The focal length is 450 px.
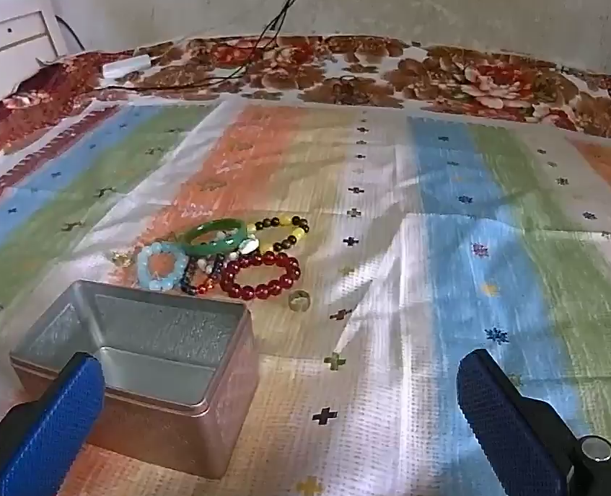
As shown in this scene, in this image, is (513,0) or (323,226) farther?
(513,0)

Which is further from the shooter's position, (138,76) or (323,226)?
(138,76)

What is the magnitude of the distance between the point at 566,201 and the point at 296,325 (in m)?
0.443

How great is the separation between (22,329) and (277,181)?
36.6 centimetres

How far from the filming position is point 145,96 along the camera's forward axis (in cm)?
94.0

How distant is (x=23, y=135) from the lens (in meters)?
0.780

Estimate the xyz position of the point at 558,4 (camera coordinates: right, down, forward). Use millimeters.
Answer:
(686, -643, 913)

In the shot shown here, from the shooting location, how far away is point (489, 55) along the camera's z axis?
99.8cm

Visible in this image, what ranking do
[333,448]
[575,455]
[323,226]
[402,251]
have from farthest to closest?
[323,226] > [402,251] > [333,448] > [575,455]

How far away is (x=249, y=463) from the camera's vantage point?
0.249 metres

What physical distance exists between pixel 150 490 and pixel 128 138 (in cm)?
64.7

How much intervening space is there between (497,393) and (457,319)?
29.0 cm

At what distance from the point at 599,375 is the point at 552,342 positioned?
0.176 feet

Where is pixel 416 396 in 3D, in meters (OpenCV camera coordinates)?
(0.080, 0.106, 0.297)

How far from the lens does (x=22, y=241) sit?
0.458m

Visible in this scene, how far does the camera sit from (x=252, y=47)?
1.120 m

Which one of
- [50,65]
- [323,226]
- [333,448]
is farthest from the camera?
[50,65]

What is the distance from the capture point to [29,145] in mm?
727

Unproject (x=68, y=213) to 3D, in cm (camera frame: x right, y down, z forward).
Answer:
(-30.3, -4.3, 51.2)

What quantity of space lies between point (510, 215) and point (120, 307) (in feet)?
1.455

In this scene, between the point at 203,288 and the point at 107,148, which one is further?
the point at 107,148

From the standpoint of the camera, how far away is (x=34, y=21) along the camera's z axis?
109.8 centimetres

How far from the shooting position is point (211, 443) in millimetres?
222
